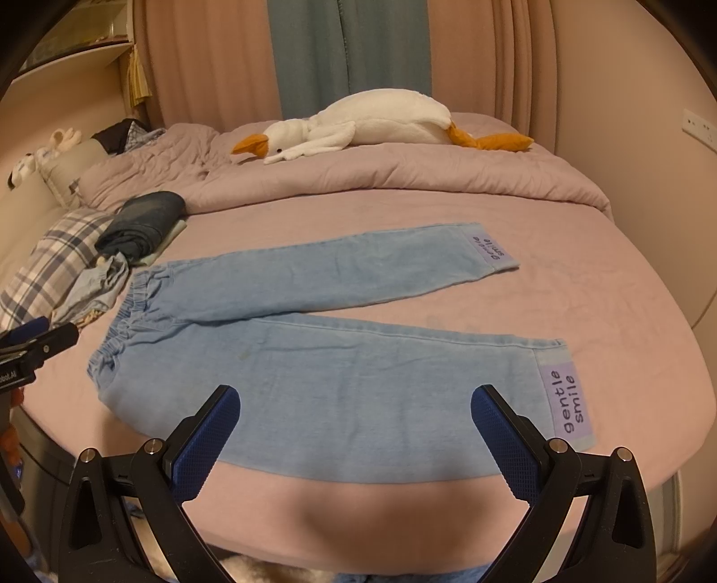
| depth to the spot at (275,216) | 54.3 cm |
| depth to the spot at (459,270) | 35.9 cm |
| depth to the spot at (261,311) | 32.8 cm |
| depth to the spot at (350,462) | 20.6 cm |
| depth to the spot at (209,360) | 28.9 cm |
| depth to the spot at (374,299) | 33.4 cm |
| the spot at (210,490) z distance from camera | 18.9 cm |
